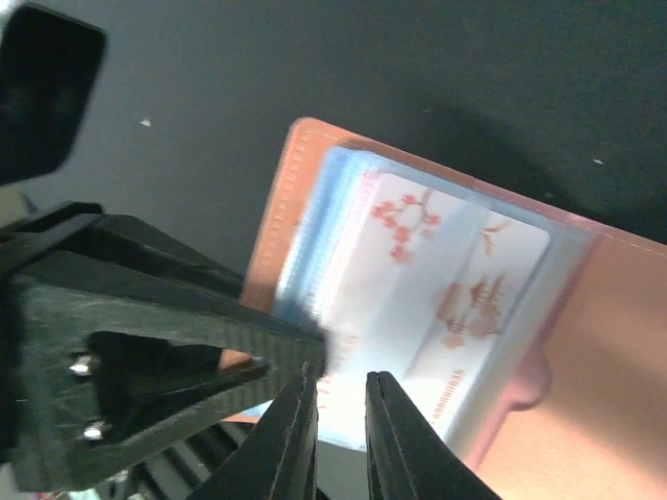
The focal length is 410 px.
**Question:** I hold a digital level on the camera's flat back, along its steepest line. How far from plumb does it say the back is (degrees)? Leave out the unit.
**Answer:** 56

